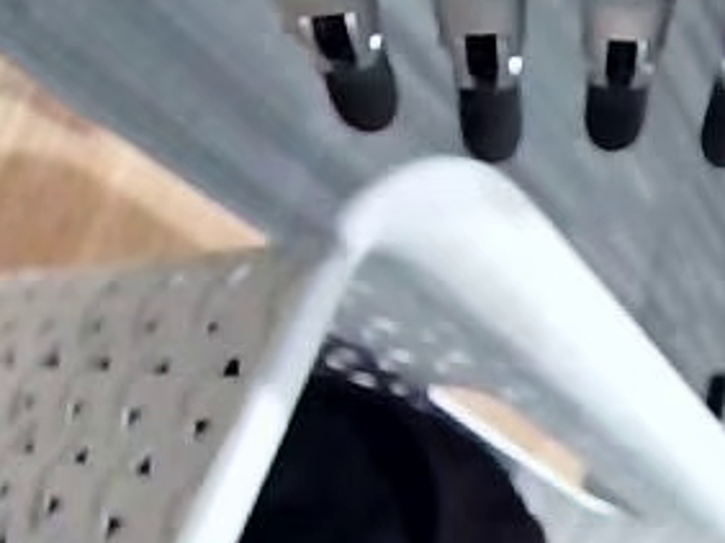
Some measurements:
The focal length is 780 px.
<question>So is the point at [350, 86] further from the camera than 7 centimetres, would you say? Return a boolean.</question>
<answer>true</answer>
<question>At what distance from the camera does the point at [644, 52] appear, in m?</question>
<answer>0.156 metres</answer>
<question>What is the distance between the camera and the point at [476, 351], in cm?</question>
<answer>14.8 centimetres</answer>
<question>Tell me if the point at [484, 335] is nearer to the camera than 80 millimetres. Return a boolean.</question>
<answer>false</answer>
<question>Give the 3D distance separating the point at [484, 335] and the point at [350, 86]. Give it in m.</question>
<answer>0.069 metres</answer>
